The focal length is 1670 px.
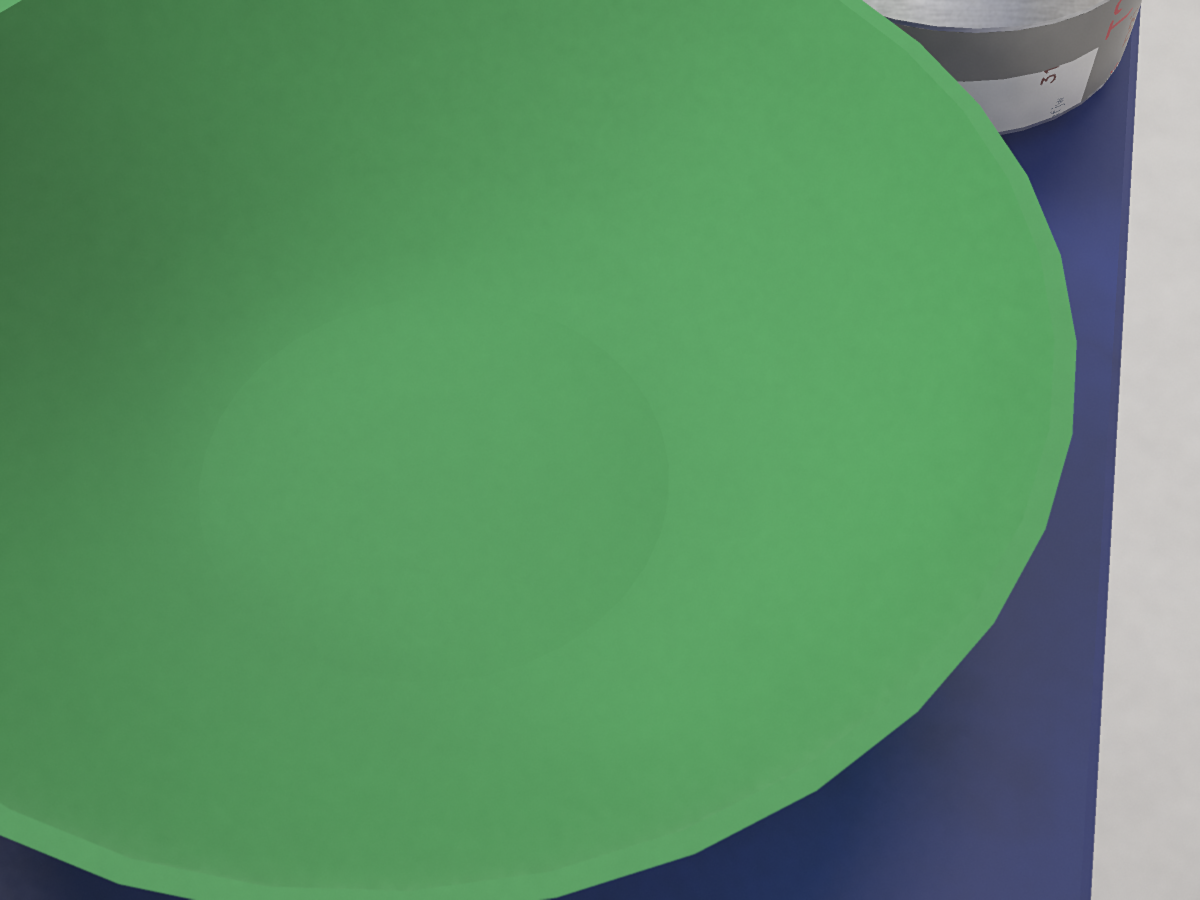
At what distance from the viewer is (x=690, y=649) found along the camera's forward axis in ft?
0.822

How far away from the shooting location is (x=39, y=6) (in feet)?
0.887

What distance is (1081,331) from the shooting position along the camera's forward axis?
0.298m

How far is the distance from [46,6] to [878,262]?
141 millimetres

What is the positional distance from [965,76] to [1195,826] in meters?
1.069

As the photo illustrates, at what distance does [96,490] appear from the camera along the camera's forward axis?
265mm

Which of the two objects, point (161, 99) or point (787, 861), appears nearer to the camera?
point (787, 861)

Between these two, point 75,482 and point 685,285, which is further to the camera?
point 685,285

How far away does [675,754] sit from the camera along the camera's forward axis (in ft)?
0.749

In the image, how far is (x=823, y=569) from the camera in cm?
24.9

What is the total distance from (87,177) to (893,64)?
0.135 metres

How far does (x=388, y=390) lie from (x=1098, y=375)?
123 millimetres

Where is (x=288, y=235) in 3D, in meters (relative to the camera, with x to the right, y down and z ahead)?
(-0.055, -0.038, 0.296)

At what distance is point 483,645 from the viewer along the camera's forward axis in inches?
10.01

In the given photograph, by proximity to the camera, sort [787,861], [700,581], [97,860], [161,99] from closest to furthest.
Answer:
[97,860], [787,861], [700,581], [161,99]

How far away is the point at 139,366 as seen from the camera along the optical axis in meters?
0.280

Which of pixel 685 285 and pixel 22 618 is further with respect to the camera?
pixel 685 285

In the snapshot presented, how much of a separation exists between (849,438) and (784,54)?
0.222 ft

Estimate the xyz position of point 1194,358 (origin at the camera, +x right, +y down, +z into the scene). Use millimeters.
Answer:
(537, -83, 1510)

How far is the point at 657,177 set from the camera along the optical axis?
0.295 m

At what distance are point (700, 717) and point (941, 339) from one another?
0.228 feet

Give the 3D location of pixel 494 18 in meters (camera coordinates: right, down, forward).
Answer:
(-0.019, -0.077, 0.297)

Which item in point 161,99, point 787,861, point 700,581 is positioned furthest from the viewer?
point 161,99
